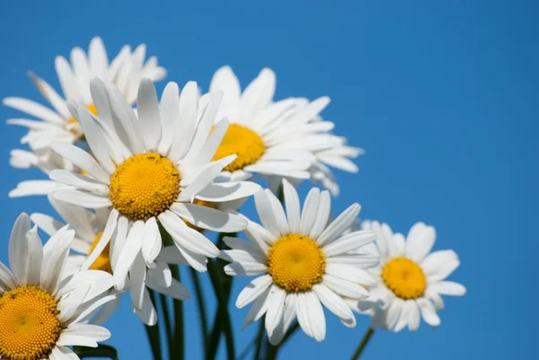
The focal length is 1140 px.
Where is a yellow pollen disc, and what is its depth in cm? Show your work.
Location: (145, 186)
Endpoints: (113, 204), (176, 168)
Size in the image = √((176 - 113)² + (204 - 168)²) = 73 px
Actual size ≈ 2.0 cm
Distance from the camera = focal length × actual size / size in the image = 1140 × 2.0 / 73 = 31.2 cm
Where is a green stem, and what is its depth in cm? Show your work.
Location: (200, 306)
Endpoints: (193, 268), (207, 347)
Size in the image = √((207 - 193)² + (347 - 268)²) = 80 px
Actual size ≈ 2.8 cm
Distance from the camera = focal length × actual size / size in the image = 1140 × 2.8 / 80 = 39.9 cm
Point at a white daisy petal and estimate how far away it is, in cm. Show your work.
Location: (209, 217)
Endpoints: (171, 207), (245, 226)
Size in the image = √((245 - 171)² + (226 - 207)²) = 76 px
Actual size ≈ 2.1 cm
Distance from the camera = focal length × actual size / size in the image = 1140 × 2.1 / 76 = 31.5 cm
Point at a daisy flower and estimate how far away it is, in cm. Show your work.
Location: (151, 178)
Endpoints: (142, 81), (165, 293)
Size in the image = √((165 - 142)² + (293 - 81)²) = 213 px
Actual size ≈ 5.9 cm
Distance from the camera = focal length × actual size / size in the image = 1140 × 5.9 / 213 = 31.6 cm
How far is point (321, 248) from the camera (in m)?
0.348
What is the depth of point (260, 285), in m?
0.332
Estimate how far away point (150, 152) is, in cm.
32.7
